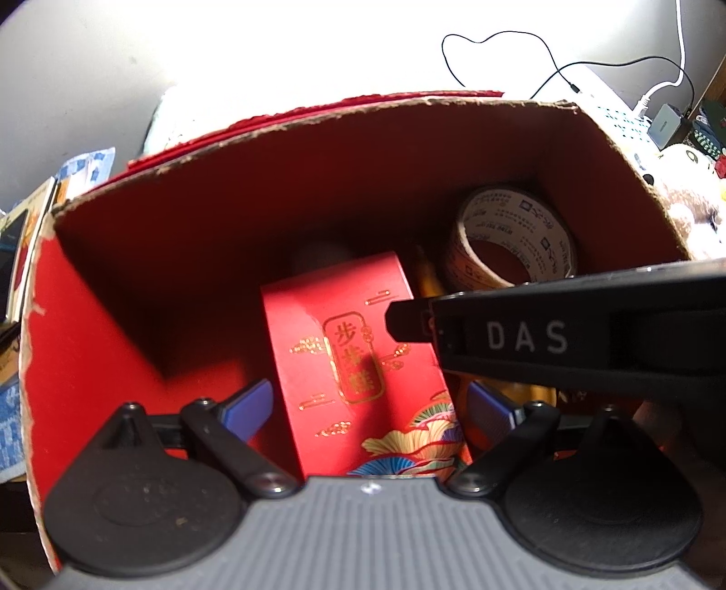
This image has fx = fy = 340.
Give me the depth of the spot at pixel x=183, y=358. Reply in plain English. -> The z-distance from the camera to the spot at pixel x=183, y=358 is 0.207 m.
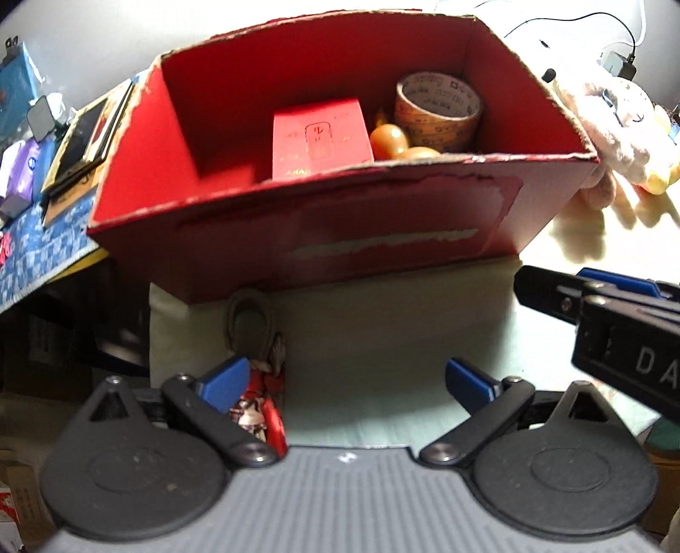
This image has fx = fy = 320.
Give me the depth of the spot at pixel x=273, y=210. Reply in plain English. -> The z-distance from the camera to the spot at pixel x=273, y=210 is 0.143 m.
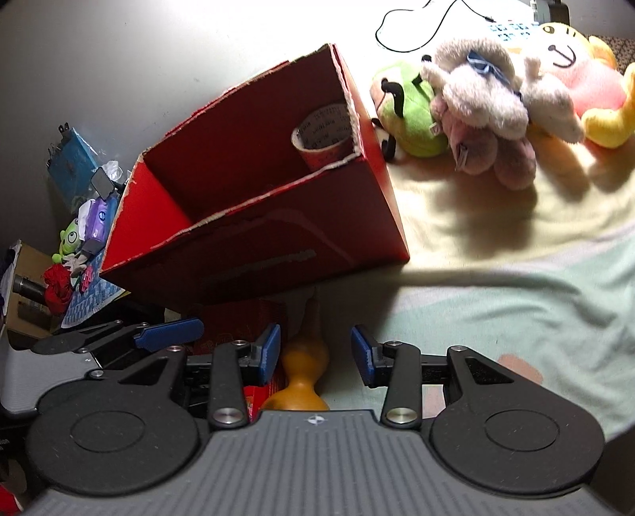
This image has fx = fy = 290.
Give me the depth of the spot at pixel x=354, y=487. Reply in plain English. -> The z-distance from the camera to the spot at pixel x=354, y=487 is 0.036 m.
